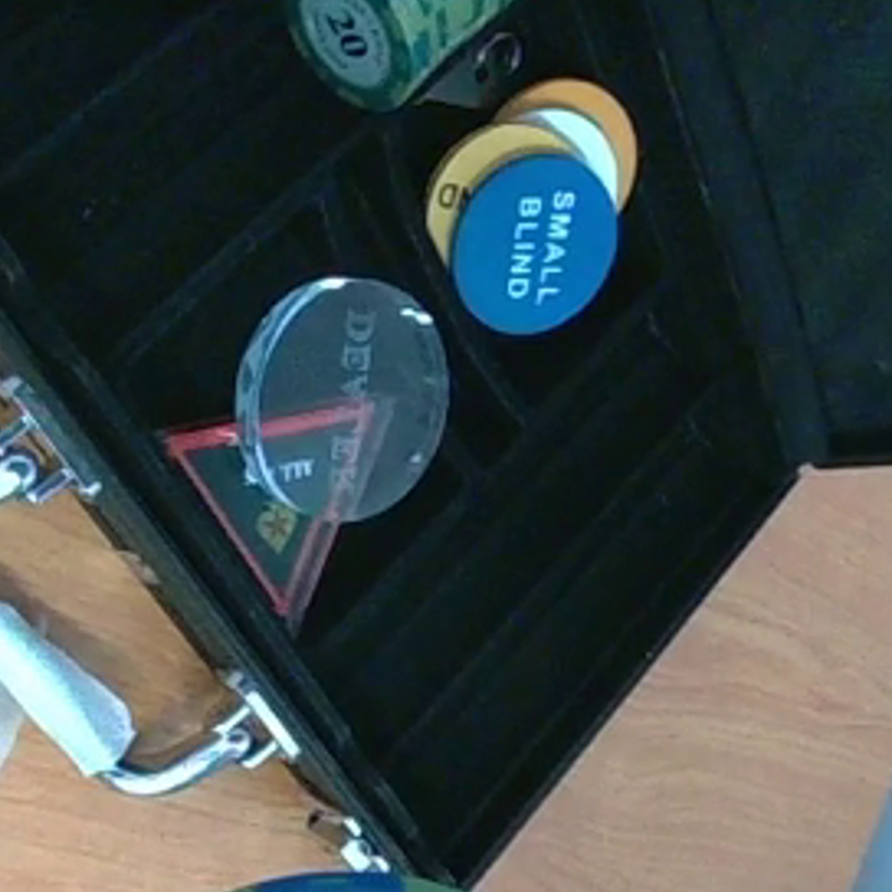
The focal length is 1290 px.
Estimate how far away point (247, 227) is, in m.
0.294
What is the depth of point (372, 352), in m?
0.324
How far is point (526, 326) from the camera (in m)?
0.359
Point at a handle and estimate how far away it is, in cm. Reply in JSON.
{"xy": [18, 477], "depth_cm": 27.1}
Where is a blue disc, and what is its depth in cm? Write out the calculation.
Position in the image: (532, 247)
Endpoints: (469, 309), (599, 179)
Apparent size = sqrt((599 - 469)**2 + (309 - 179)**2) = 184 px
True size ~ 4.8 cm
Depth = focal length * true size / apparent size = 1290 * 4.8 / 184 = 33.7 cm
